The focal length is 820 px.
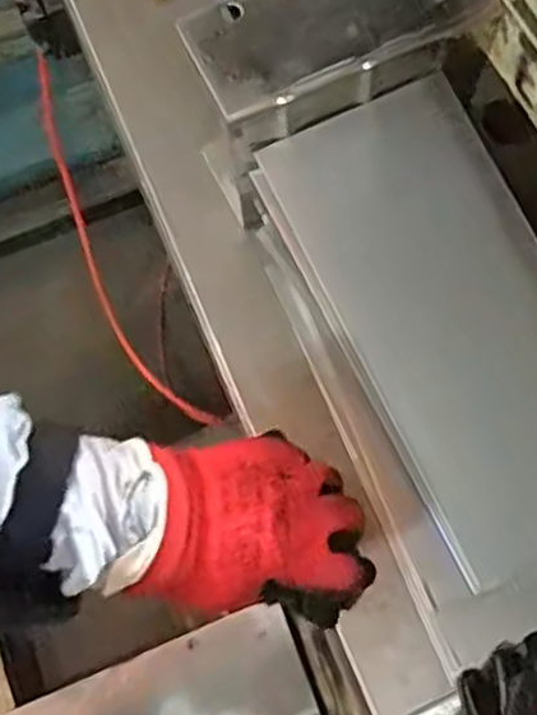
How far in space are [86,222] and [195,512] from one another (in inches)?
49.94

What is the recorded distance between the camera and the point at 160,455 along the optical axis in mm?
414

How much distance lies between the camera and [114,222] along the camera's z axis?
1590 mm

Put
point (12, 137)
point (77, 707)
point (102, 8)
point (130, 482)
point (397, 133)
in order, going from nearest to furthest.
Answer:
point (130, 482) < point (397, 133) < point (102, 8) < point (77, 707) < point (12, 137)

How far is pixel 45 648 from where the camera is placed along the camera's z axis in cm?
123.1

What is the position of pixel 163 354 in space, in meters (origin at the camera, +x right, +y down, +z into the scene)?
(-0.206, -0.009, 1.674)

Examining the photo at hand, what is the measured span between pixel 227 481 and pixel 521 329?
208 mm

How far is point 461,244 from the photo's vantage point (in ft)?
1.594

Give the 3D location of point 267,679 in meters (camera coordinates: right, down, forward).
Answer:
(0.002, 0.454, 1.216)

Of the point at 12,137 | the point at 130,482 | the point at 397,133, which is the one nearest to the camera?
the point at 130,482

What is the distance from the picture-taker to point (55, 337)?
1.718 metres

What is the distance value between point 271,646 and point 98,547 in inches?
35.85

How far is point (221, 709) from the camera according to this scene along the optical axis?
47.67 inches

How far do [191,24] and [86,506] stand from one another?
247mm

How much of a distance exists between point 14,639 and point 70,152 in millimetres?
816

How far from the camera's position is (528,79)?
0.433 meters

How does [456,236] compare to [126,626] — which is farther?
[126,626]

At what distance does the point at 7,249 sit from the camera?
1.621 m

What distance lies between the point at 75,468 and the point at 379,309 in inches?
8.08

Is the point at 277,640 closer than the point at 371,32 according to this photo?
No

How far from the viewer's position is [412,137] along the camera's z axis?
18.11 inches

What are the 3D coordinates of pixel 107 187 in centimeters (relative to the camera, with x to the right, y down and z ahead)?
(-30.4, -32.6, 157.1)

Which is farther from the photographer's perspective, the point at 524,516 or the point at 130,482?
the point at 524,516
